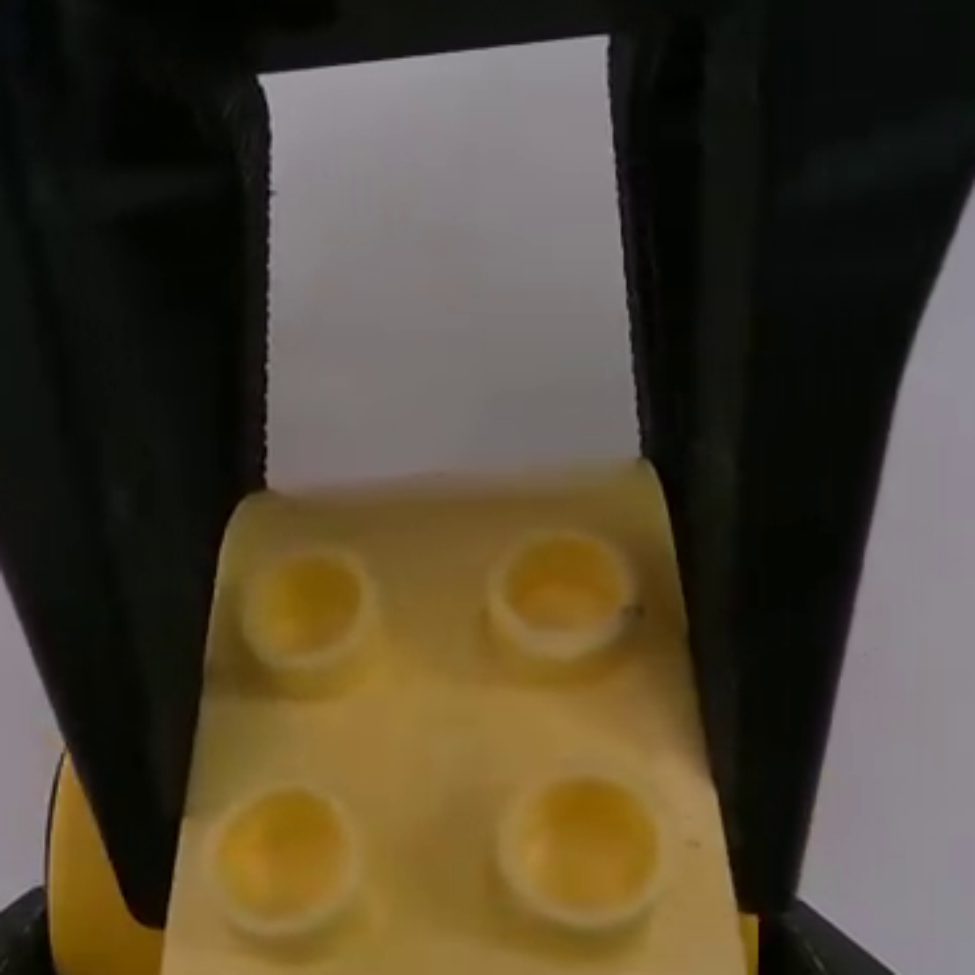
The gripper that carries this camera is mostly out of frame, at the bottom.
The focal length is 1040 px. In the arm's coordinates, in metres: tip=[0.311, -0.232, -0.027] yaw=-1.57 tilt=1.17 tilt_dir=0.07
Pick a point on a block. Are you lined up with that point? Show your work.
Block: at (453, 841)
Where the gripper would land, going straight down: (395, 947)
Gap right in the picture ≈ 0.009 m
Gap up in the picture ≈ -0.008 m (measured in the arm's xy plane; from this camera angle, the point appears above the landing spot)
Picture right, in the arm's axes = (cos(yaw), sin(yaw)) = (cos(-1.57), sin(-1.57)) = (0.001, -1.000)
Picture up, in the arm's axes = (-sin(yaw), cos(yaw)) = (1.000, 0.001)
Move = gap right × picture right + gap up × picture up = 0.009 × (0.001, -1.000) + (-0.008) × (1.000, 0.001) = (-0.008, -0.009) m
New position = tip + move = (0.311, -0.232) + (-0.008, -0.009) = (0.303, -0.241) m
Length of the move = √((-0.008)² + (-0.009)²) = 0.012 m
Lined up (within 0.02 m)? 0.012 < 0.02, so yes
